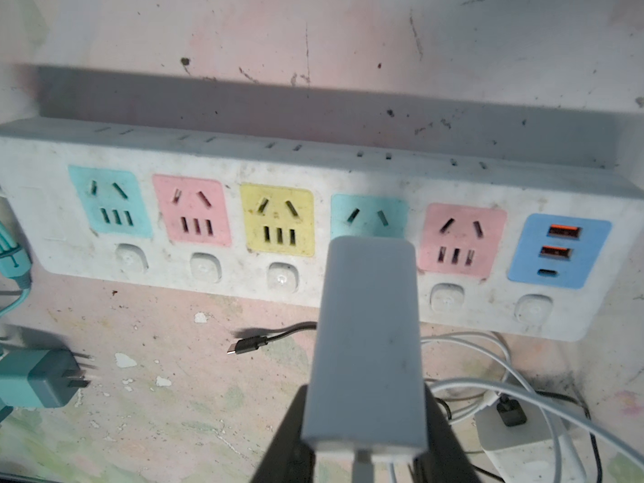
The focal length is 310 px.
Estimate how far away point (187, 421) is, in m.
0.291
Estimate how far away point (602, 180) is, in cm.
13.4
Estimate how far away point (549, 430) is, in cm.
19.7
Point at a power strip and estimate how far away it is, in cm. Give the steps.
Position in the image: (217, 213)
Opposite edges: (8, 199), (625, 259)
Span in pixels = √((625 - 8)² + (259 - 199)²) = 620 px
Real span ≈ 30.0 cm
Depth = focal length × real span / span in pixels = 310 × 30.0 / 620 = 15.0 cm
